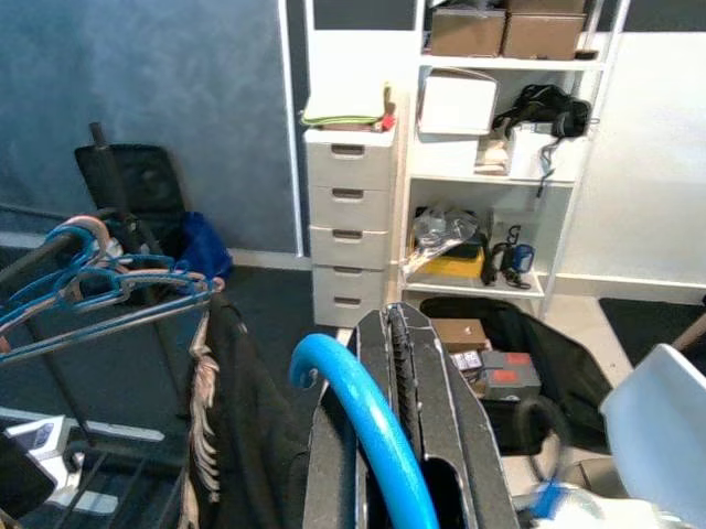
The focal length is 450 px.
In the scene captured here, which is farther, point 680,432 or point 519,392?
point 519,392

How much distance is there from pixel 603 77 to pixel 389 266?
81.2 centimetres

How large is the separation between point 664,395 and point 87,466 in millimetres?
1231

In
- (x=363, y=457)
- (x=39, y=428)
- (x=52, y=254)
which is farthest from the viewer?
(x=39, y=428)

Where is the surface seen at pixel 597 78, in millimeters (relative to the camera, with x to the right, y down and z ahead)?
(657, -507, 1223)

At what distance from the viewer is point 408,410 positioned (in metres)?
0.075

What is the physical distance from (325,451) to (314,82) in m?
1.515

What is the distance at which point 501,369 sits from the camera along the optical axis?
1327 mm

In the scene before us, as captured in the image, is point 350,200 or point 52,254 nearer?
point 52,254

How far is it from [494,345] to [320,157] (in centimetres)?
81.5

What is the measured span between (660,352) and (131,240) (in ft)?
2.530

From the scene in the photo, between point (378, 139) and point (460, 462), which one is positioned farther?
point (378, 139)

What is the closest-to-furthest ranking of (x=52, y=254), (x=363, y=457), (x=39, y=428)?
(x=363, y=457) < (x=52, y=254) < (x=39, y=428)

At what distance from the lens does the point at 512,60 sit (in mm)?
1149

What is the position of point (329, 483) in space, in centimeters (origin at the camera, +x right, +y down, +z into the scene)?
(-0.4, 3.2, 6.5)

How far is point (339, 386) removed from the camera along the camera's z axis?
0.220 ft

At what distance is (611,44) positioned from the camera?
120.6 centimetres

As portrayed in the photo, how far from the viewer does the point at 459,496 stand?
0.064m

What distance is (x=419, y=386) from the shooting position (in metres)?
0.078

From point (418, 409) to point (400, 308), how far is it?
29 mm

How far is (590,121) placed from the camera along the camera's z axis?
47.61 inches

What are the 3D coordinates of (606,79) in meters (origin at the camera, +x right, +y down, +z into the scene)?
(0.680, -0.504, 1.221)

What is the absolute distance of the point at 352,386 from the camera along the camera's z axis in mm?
66
